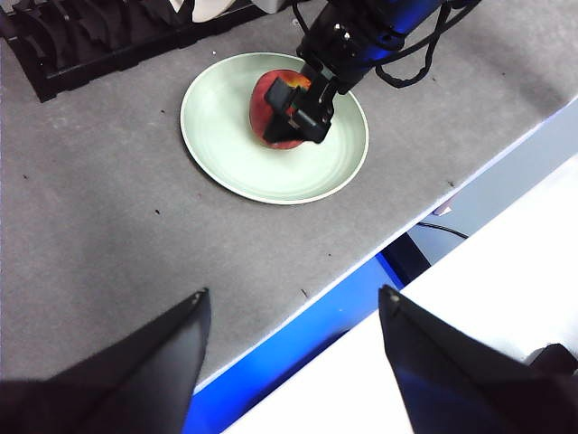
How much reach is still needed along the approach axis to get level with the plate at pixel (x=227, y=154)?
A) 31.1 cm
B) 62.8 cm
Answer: A) 31.1 cm
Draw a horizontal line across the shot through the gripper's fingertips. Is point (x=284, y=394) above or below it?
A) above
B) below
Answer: B) below
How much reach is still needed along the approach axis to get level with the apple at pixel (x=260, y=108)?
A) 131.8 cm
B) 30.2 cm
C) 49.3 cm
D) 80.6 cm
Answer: B) 30.2 cm
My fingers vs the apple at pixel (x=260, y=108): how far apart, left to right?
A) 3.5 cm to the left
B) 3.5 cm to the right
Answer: A) 3.5 cm to the left
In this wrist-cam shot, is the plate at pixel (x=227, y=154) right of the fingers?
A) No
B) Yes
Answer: A) No
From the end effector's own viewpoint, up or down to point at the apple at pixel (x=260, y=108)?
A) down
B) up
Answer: B) up
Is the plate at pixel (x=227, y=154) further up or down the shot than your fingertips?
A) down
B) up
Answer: B) up
